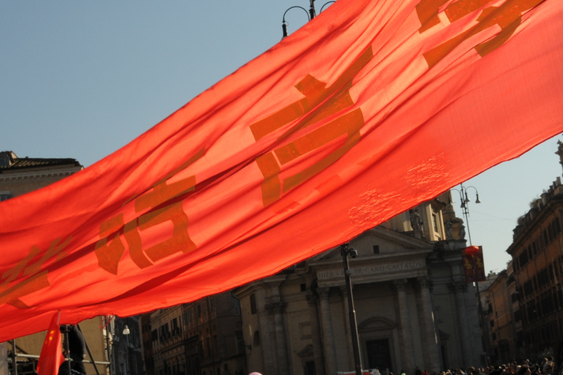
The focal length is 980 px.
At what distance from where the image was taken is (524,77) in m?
4.25

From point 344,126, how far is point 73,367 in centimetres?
3451

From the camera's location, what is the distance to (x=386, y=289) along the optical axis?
72.5 m

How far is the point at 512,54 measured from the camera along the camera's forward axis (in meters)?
4.24

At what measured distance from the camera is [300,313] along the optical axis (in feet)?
243

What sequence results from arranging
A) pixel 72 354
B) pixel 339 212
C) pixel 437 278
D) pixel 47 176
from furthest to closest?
pixel 437 278 > pixel 47 176 > pixel 72 354 > pixel 339 212

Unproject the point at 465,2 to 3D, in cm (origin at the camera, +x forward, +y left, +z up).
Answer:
(430, -82, 82)

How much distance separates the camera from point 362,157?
430 cm

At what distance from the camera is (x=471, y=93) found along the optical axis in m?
4.29

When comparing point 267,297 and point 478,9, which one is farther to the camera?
point 267,297

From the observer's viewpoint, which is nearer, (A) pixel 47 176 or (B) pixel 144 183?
(B) pixel 144 183

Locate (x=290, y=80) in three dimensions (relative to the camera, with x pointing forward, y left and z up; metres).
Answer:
(4.41, -0.04, 0.49)

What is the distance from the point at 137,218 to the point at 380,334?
68881 mm

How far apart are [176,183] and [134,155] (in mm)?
245

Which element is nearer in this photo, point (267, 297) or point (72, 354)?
point (72, 354)

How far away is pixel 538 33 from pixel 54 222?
2.38 m

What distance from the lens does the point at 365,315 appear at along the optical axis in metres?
72.4

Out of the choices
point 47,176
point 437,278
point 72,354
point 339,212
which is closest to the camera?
point 339,212

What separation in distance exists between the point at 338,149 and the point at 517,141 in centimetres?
78

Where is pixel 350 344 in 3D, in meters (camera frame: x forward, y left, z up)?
(70.45, -4.95, -11.23)

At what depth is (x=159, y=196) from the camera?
14.8 ft

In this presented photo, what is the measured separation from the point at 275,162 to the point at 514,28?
121 cm

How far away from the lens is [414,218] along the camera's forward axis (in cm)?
7659
